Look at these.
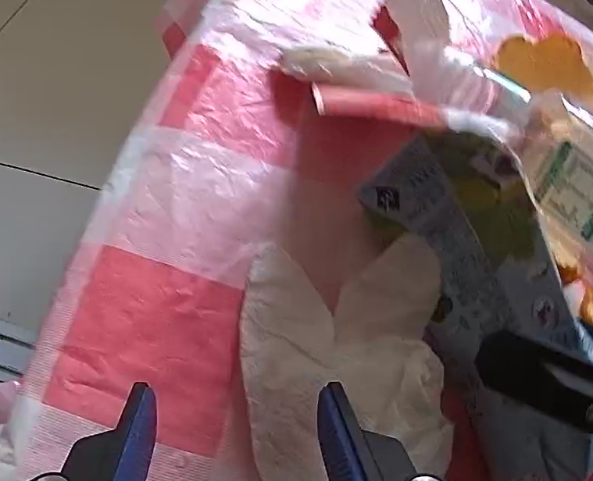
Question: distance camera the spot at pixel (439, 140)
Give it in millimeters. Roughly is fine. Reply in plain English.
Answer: Roughly 148 millimetres.

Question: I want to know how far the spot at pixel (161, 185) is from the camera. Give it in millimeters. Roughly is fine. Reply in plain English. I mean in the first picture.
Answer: Around 170 millimetres.

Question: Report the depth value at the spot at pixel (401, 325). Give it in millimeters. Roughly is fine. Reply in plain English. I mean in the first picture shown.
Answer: 156 millimetres.

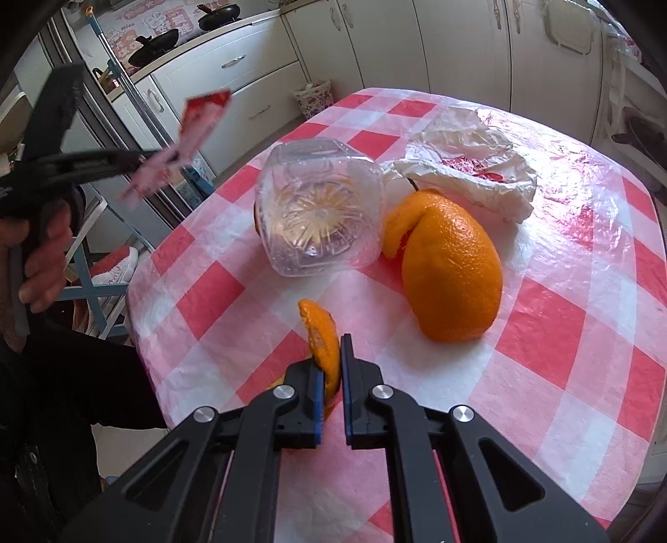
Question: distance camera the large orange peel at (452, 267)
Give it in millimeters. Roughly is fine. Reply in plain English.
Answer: Maybe 116 millimetres.

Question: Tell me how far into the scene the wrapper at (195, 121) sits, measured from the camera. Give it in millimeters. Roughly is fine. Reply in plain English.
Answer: Roughly 178 millimetres.

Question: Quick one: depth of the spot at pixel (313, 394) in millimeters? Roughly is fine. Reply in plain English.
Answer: About 78 millimetres.

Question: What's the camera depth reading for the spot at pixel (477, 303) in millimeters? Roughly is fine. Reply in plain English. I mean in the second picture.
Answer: Maybe 111 millimetres.

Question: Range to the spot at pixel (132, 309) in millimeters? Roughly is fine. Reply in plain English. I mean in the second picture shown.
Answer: Somewhere near 215 millimetres.

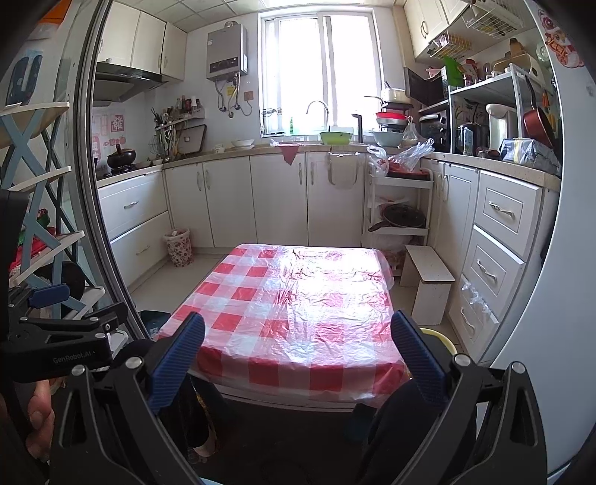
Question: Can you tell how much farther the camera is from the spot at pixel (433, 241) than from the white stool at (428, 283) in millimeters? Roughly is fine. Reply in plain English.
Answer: About 267 millimetres.

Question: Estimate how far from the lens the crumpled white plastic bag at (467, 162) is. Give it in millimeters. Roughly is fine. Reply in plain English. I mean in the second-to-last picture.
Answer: Looks like 200 millimetres.

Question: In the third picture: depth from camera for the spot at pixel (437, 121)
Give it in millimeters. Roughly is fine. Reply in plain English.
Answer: Somewhere near 1163 millimetres.

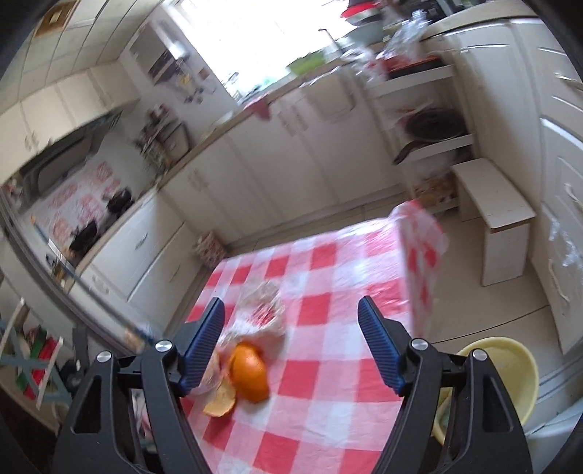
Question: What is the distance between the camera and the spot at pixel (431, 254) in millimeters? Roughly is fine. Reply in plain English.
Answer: 479 millimetres or so.

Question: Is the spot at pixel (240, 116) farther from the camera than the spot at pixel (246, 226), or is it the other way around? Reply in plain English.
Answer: The spot at pixel (246, 226).

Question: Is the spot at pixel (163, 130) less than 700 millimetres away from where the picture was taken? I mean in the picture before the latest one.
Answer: No

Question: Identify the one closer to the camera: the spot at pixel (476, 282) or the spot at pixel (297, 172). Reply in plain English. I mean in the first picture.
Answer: I'd say the spot at pixel (476, 282).

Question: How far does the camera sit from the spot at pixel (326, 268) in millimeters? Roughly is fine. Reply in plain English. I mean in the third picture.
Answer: Maybe 675 millimetres.

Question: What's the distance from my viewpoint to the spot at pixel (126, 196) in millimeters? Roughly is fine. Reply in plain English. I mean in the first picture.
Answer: I'd say 164 millimetres.

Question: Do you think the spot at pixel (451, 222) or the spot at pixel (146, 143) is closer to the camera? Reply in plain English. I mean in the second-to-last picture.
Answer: The spot at pixel (451, 222) sits closer.

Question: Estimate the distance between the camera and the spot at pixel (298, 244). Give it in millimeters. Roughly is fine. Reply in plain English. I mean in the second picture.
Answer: About 118 millimetres.

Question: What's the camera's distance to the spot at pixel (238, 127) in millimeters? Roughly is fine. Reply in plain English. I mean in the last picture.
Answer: Somewhere near 1051 millimetres.

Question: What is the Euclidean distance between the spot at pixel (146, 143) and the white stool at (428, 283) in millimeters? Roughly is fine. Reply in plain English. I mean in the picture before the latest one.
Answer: The distance is about 2589 millimetres.

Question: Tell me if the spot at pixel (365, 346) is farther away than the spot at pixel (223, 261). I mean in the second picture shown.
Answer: No

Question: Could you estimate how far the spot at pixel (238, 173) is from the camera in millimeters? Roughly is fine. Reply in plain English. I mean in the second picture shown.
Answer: About 298 millimetres.

